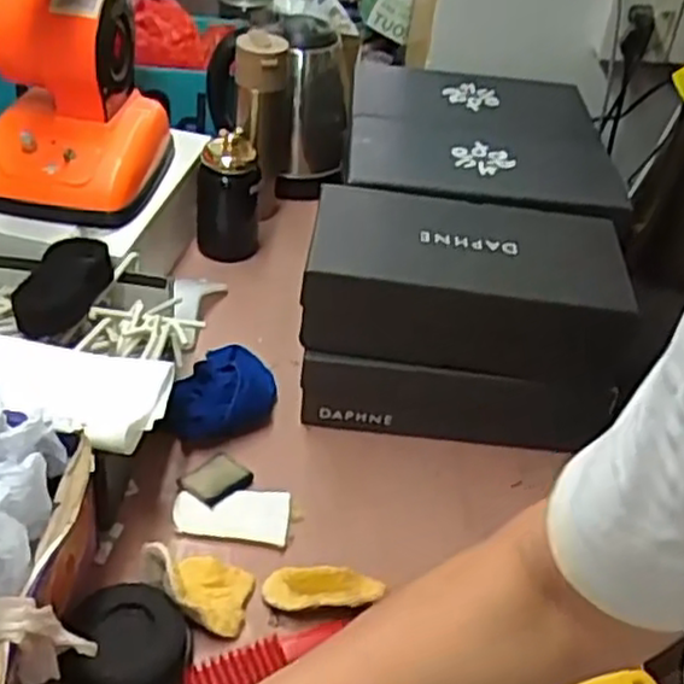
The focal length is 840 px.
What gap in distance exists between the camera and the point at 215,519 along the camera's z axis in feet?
2.441

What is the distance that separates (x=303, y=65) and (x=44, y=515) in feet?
2.498

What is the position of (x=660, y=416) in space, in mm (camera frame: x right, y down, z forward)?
(126, 30, 338)

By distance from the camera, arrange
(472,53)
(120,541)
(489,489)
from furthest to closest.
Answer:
(472,53)
(489,489)
(120,541)

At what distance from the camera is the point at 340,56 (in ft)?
3.830

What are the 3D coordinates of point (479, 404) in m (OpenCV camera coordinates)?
(0.133, 0.061, 0.823)

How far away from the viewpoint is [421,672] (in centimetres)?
42.4

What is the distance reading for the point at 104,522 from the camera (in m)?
0.745

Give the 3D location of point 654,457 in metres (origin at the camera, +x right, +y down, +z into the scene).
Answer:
(0.125, 0.046, 0.342)

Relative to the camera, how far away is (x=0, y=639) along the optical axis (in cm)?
49.2

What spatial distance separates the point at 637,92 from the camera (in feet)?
3.652

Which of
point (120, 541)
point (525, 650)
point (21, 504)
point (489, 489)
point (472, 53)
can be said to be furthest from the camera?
point (472, 53)

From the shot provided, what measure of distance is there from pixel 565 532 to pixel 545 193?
57.9 centimetres

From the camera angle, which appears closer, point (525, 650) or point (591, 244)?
point (525, 650)

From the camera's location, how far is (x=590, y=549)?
383 millimetres

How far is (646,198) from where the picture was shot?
1146mm

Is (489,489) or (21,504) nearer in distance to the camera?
(21,504)

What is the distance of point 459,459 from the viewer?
0.833m

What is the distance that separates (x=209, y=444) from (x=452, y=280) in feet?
0.944

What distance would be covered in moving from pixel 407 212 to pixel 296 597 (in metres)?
0.378

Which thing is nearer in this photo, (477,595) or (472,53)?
(477,595)

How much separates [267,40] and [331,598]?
691 millimetres

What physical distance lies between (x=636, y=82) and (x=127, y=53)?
2.113 ft
